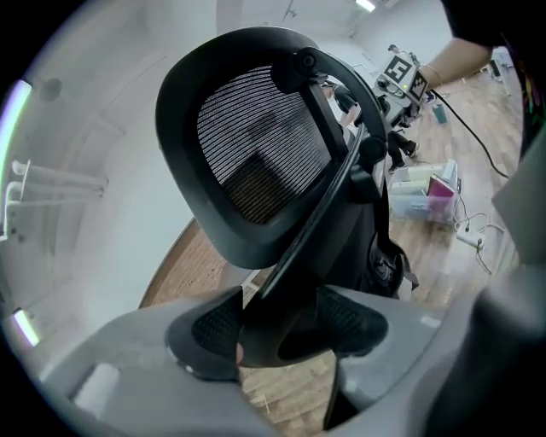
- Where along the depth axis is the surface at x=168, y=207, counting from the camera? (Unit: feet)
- 4.2 feet.
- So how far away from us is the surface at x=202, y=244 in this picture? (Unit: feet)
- 4.7 feet.
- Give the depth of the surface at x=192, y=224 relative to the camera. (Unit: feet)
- 4.5 feet.
